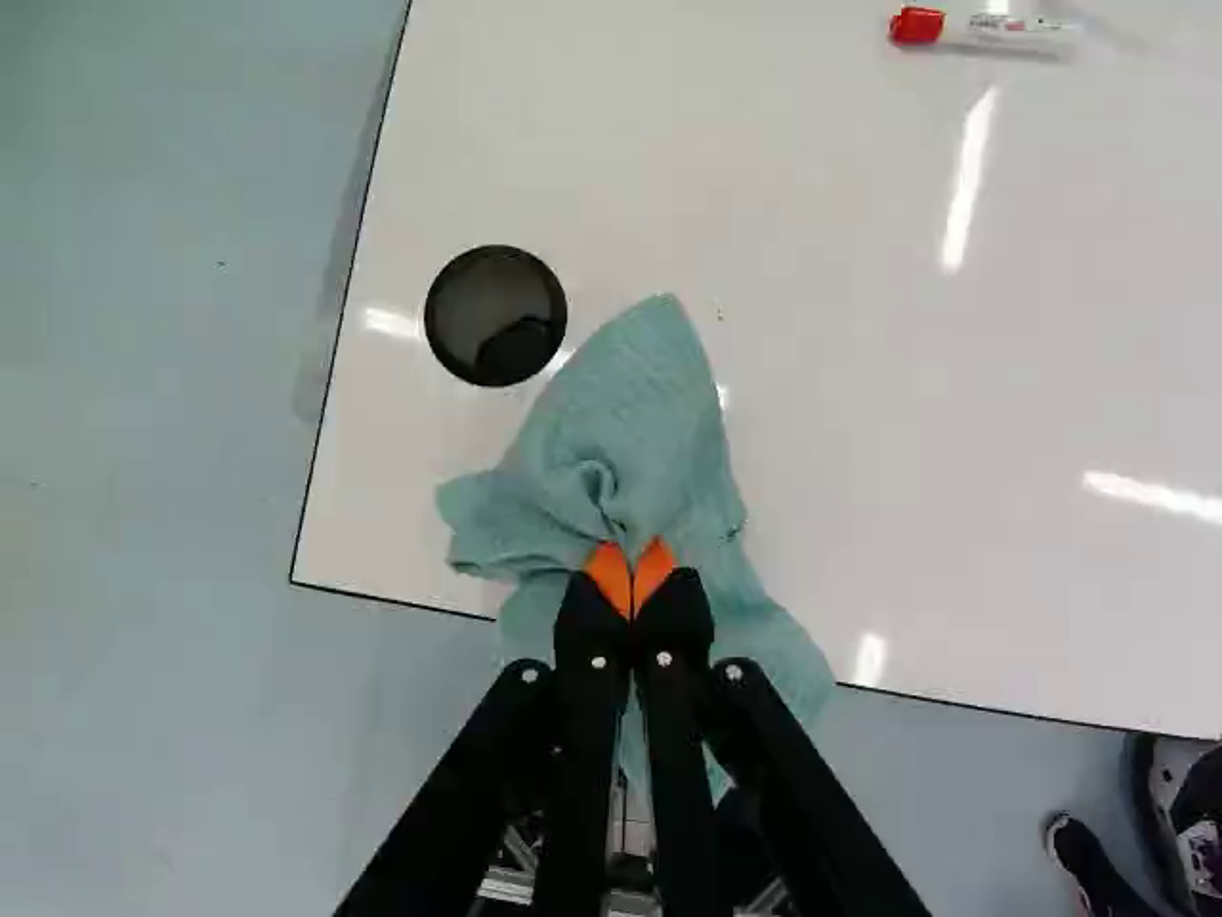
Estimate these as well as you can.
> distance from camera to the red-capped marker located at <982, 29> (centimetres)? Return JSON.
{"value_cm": 27.4}
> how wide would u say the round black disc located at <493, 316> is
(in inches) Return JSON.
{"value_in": 3.5}
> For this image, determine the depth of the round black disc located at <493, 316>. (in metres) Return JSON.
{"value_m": 0.289}
